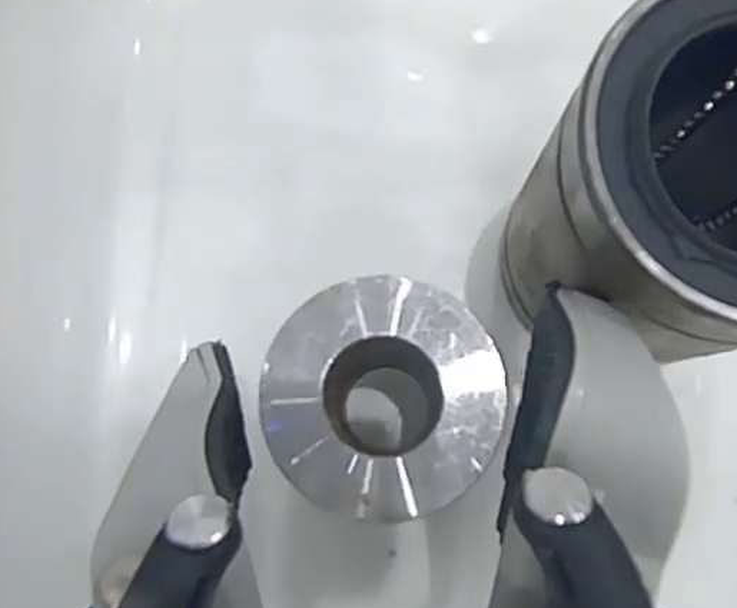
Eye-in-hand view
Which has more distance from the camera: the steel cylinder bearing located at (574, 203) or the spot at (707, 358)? the spot at (707, 358)
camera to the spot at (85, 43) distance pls approximately 0.172 metres
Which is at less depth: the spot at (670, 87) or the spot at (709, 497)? the spot at (670, 87)
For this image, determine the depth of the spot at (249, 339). approximately 0.157 metres
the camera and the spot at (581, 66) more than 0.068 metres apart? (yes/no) yes
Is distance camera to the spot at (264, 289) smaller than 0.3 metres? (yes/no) yes
